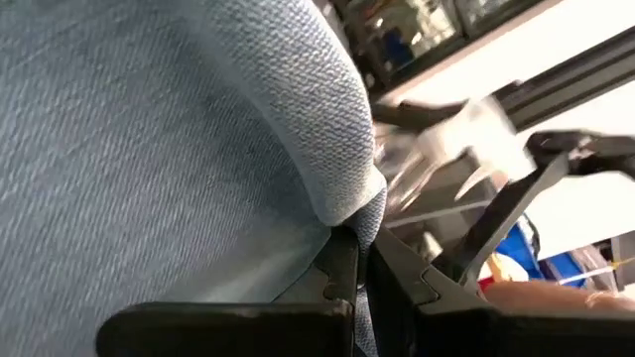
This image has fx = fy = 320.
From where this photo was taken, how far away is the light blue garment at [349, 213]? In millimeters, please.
95 mm.

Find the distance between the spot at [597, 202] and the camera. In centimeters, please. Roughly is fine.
222 cm.

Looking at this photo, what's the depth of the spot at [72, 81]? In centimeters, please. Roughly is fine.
9 cm.

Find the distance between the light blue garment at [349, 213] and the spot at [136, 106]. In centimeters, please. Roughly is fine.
7 cm.

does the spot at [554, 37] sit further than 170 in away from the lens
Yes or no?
No.

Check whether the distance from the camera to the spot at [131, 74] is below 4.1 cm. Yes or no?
No.

